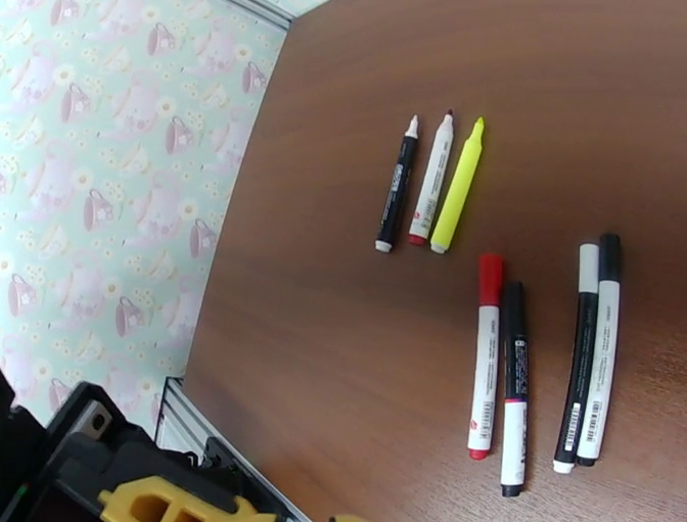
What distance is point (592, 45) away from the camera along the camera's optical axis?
274 mm

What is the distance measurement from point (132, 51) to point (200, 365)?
541 millimetres

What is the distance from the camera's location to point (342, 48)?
553mm

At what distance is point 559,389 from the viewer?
0.806ft

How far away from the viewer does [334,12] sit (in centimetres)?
60.4

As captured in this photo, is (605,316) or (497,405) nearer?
(605,316)

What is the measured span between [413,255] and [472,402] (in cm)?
13.7

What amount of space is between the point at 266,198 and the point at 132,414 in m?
0.449

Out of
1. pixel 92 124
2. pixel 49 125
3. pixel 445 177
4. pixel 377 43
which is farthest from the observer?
pixel 92 124

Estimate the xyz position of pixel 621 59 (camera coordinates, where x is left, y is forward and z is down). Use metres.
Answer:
(-0.222, 0.252, -0.167)

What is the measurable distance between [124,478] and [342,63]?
0.553 m

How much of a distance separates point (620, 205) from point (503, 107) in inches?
5.47

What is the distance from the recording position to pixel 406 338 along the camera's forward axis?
35.4cm

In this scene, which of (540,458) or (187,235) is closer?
(540,458)

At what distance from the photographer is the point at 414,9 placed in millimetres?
458

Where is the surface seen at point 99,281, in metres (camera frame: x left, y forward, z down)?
(0.392, 0.615, 0.025)

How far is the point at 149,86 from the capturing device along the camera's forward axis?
2.062 ft

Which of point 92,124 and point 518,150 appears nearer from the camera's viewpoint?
point 518,150

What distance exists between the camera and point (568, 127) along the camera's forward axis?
11.15 inches

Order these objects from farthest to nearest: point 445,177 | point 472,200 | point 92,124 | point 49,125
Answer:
point 92,124, point 49,125, point 445,177, point 472,200

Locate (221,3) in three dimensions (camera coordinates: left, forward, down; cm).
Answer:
(21.9, 67.8, -49.8)

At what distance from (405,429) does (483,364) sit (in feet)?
0.305

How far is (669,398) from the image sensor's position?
0.614 ft
